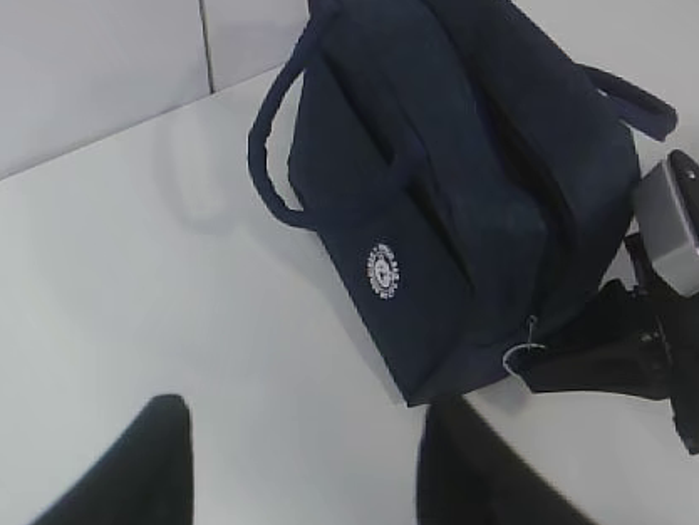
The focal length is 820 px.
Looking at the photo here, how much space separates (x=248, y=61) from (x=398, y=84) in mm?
268

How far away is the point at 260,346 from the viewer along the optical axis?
54.0 centimetres

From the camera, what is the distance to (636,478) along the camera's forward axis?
1.657 feet

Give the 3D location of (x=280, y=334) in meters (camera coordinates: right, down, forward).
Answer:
(-0.046, 0.048, 0.546)

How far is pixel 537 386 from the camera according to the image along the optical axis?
1.550ft

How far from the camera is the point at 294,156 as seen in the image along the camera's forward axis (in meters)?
0.553

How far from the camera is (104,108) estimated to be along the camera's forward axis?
60.1 cm

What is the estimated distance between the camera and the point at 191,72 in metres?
0.623

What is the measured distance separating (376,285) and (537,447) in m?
0.137

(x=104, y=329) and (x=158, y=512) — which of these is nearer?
(x=158, y=512)

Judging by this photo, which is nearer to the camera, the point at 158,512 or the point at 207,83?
the point at 158,512

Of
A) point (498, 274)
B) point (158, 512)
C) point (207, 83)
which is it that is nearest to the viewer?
point (158, 512)

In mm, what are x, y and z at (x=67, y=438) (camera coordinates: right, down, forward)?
(-172, 108, 500)

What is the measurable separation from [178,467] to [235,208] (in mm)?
503

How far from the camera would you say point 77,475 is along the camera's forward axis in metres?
0.488

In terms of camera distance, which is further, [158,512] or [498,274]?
[498,274]

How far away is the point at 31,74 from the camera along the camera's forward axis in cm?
54.0

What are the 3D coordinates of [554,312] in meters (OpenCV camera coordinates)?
(0.107, 0.026, 0.446)

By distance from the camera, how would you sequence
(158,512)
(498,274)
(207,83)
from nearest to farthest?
(158,512)
(498,274)
(207,83)

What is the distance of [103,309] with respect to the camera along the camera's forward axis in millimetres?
550

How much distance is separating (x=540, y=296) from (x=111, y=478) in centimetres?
36.3

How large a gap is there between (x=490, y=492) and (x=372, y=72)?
356 millimetres

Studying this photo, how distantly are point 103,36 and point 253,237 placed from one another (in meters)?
0.173
